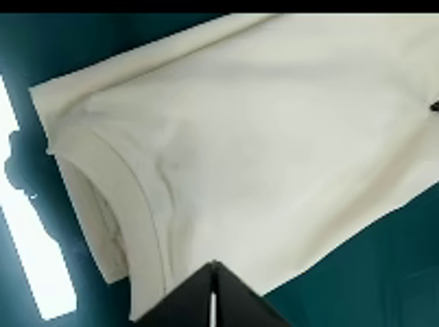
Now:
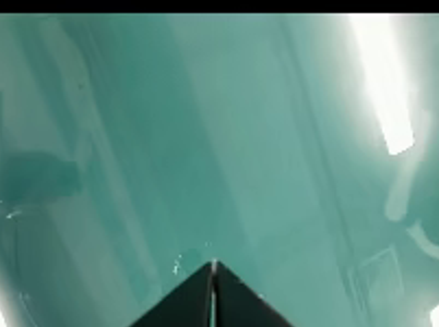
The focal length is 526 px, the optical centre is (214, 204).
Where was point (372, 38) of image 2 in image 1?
out of view
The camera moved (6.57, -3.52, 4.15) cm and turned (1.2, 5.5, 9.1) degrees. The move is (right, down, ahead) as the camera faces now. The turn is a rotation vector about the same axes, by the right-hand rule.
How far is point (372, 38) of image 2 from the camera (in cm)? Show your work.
Match in image 1: out of view, so can't triangulate
Estimated depth ≈ 42.7 cm
